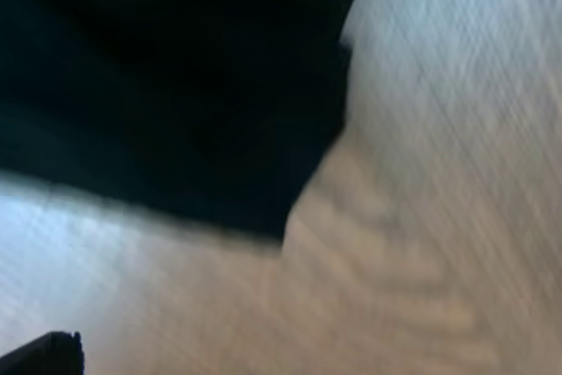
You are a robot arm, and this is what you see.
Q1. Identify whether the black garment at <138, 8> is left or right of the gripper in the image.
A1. left

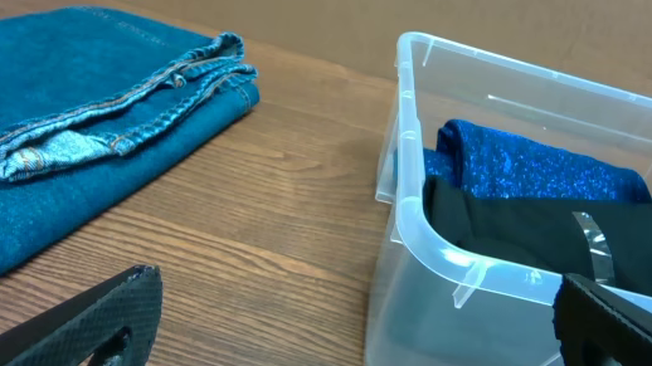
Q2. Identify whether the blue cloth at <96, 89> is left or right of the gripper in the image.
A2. left

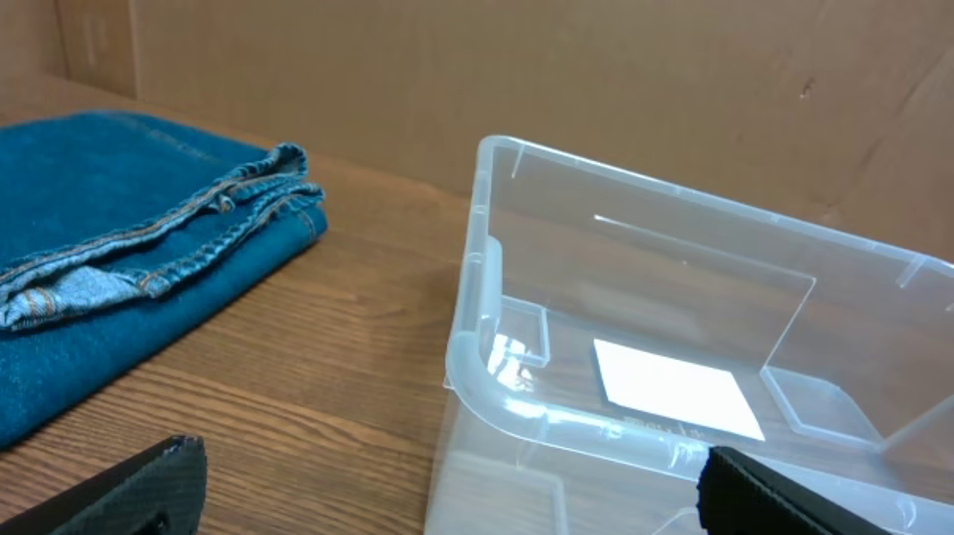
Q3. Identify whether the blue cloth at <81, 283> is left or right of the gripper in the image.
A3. left

